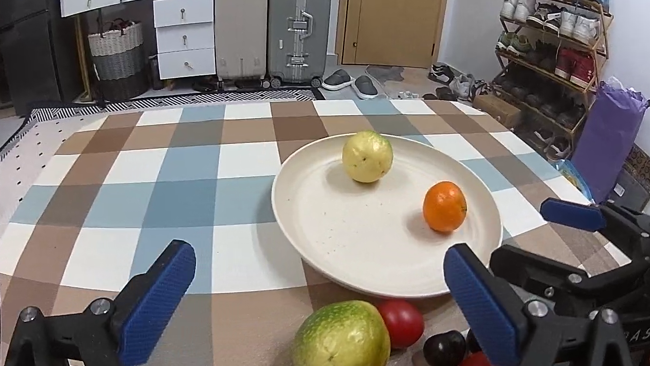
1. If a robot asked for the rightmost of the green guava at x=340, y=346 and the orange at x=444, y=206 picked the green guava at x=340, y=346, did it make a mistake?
Yes.
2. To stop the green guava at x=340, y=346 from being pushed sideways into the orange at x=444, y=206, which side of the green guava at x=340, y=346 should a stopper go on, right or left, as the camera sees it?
Right.
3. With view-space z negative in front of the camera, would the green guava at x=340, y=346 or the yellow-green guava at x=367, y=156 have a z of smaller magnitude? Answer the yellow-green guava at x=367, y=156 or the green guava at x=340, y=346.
The green guava.
